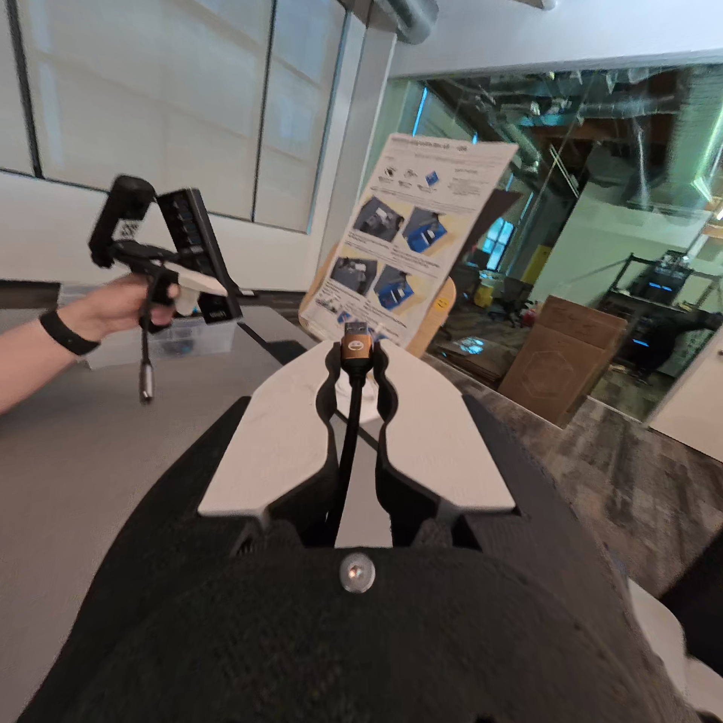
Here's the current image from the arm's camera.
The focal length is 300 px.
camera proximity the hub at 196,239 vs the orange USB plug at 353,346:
orange USB plug
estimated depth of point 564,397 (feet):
8.0
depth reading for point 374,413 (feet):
2.3
